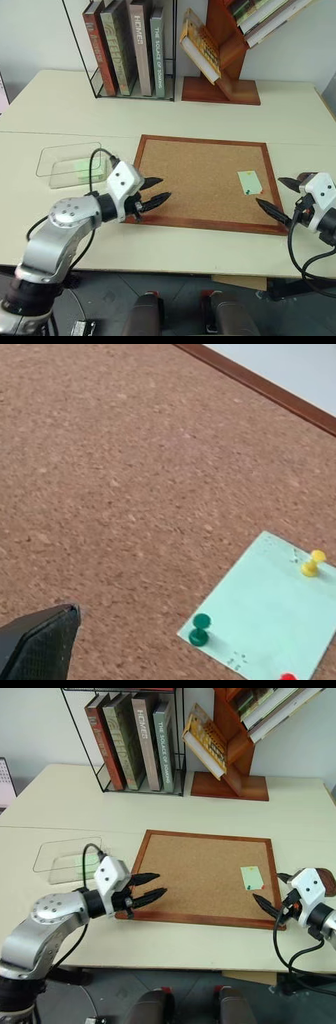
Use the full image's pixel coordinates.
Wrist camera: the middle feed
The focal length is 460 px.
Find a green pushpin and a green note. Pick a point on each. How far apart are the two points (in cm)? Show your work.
Green pushpin: pixel (198, 630), depth ≈ 17.1 cm
Green note: pixel (272, 616), depth ≈ 18.5 cm
Difference across the image ≈ 3.0 cm
Depth difference = 18.5 − 17.1 = 1.4 cm
Distance = √(difference across the image² + depth difference²) = √(3.0² + 1.4²) = 3.3 cm
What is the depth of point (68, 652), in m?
0.095
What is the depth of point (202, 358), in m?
0.326
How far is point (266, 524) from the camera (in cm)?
22.2
